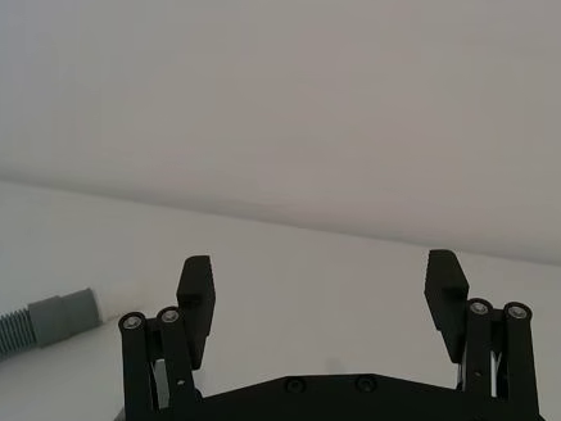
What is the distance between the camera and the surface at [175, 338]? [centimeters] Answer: 14.6 cm.
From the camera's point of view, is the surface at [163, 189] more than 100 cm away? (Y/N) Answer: N.
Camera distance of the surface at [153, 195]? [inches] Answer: 19.4 in.
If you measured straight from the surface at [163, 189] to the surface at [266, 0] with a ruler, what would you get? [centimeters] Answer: 20.0 cm.
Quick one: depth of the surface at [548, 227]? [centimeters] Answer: 40.7 cm.
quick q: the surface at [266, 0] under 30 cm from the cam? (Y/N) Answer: N.
